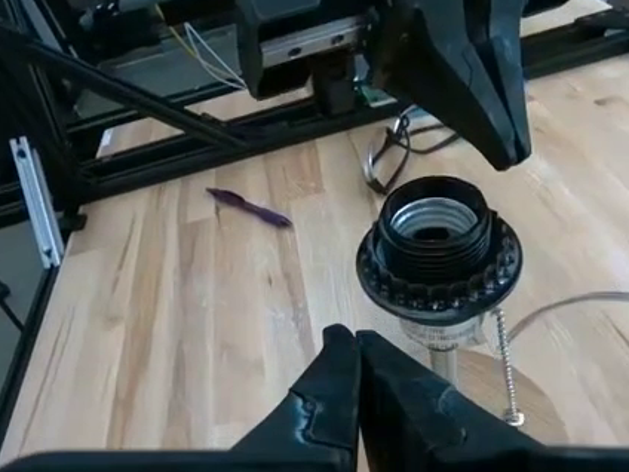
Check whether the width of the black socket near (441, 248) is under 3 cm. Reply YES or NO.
NO
